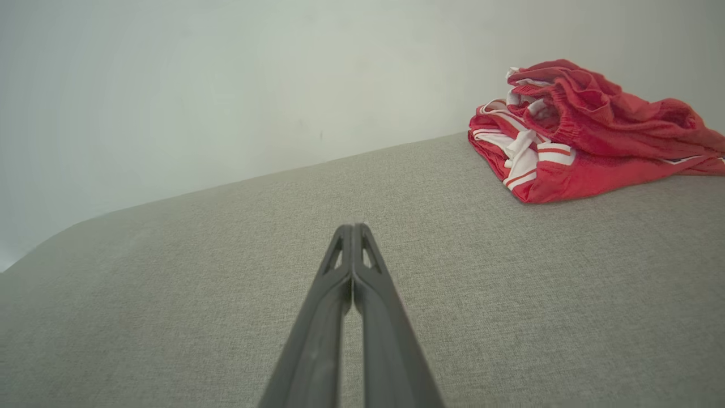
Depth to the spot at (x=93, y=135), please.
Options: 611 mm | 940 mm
611 mm
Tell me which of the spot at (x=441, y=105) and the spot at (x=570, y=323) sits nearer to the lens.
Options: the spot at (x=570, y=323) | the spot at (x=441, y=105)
the spot at (x=570, y=323)
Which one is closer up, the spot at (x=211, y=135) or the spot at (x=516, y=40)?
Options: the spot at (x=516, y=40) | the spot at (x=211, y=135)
the spot at (x=516, y=40)
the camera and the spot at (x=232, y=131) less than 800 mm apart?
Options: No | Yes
Yes
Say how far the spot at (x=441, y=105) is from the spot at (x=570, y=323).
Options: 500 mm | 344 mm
500 mm
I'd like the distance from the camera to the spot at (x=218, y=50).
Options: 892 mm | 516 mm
516 mm
